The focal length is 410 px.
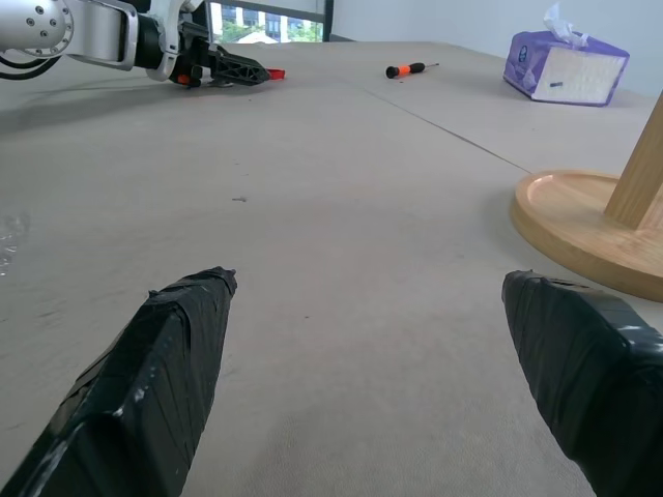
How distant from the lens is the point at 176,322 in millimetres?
69

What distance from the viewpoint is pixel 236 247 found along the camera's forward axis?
0.648 ft

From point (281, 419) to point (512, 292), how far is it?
7.8cm

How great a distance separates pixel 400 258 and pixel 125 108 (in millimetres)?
286

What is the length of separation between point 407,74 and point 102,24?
369 millimetres

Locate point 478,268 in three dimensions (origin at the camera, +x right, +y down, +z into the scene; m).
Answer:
(0.074, 0.010, 0.196)

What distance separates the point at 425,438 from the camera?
0.408 ft

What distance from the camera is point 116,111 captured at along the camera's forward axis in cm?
34.2

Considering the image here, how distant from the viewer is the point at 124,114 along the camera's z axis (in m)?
0.335

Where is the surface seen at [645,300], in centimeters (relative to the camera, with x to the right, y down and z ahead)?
(15.0, 2.5, 18.8)

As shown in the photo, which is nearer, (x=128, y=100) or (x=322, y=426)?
(x=322, y=426)

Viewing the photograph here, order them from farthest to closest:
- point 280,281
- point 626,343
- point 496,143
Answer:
point 496,143
point 280,281
point 626,343

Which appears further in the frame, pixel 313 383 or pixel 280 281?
pixel 280 281

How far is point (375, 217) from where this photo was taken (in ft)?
0.754

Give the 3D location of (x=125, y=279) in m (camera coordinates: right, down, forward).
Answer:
(-0.085, 0.013, 0.173)

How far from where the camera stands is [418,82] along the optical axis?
0.508 metres

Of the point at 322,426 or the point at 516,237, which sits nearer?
the point at 322,426

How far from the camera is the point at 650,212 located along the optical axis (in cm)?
21.4

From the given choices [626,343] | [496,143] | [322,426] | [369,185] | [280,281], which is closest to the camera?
[626,343]

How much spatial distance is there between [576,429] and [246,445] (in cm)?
8.7

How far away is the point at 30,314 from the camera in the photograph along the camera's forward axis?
0.154 meters

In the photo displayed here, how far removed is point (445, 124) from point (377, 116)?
6.3 centimetres

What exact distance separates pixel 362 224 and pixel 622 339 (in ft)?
0.542
